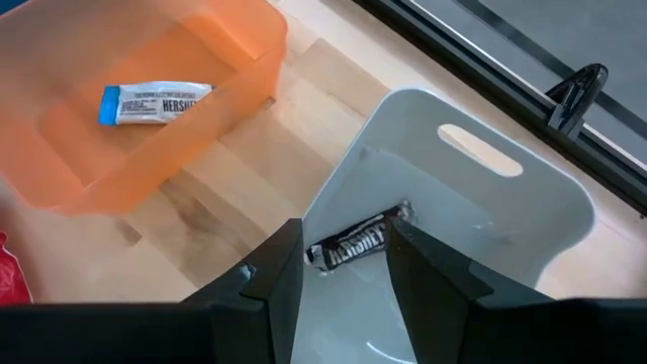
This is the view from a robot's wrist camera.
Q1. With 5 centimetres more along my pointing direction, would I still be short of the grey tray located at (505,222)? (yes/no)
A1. yes

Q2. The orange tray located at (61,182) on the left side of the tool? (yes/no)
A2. yes

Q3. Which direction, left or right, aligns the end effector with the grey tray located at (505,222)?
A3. right

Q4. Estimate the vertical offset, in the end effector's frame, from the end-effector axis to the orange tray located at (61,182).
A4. down: 3.0 centimetres

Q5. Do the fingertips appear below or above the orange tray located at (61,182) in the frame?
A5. below

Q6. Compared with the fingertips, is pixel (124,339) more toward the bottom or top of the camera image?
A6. bottom

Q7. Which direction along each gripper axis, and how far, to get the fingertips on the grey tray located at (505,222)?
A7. right: 12.0 centimetres; down: 5.5 centimetres; forward: 11.2 centimetres

